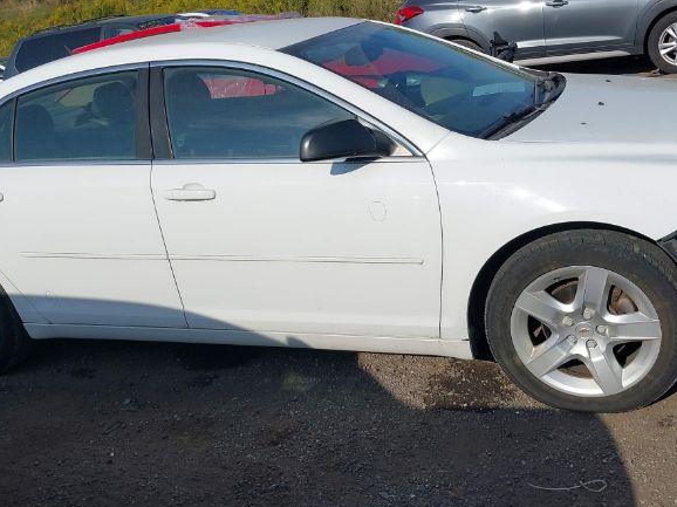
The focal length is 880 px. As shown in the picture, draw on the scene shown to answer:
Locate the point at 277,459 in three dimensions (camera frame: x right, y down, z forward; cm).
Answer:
(-25, 85, 360)

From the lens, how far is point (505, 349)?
3.60 m

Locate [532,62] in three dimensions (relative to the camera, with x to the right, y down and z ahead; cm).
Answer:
(254, -251, 1158)

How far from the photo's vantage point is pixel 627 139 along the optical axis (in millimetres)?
3456

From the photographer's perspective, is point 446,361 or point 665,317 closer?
point 665,317

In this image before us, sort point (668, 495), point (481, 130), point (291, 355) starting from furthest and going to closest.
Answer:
1. point (291, 355)
2. point (481, 130)
3. point (668, 495)

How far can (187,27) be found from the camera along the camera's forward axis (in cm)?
530

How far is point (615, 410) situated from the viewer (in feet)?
11.6

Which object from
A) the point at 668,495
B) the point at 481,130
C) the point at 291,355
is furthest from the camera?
the point at 291,355

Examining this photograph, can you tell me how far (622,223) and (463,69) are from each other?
1.50m

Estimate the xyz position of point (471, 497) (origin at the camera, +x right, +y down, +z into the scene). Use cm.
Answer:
(48, 87, 317)

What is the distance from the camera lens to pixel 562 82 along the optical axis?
4581 mm

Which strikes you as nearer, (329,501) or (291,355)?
(329,501)

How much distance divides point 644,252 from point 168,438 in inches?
85.2

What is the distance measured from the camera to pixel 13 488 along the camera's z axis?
368 centimetres

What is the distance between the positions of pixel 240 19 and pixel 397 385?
6530 millimetres

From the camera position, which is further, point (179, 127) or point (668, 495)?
point (179, 127)

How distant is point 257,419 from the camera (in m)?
3.95

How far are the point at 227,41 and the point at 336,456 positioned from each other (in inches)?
76.7

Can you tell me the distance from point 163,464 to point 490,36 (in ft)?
28.9

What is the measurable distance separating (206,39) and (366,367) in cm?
176

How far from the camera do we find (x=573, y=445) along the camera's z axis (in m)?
3.39

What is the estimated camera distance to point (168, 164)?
396 centimetres
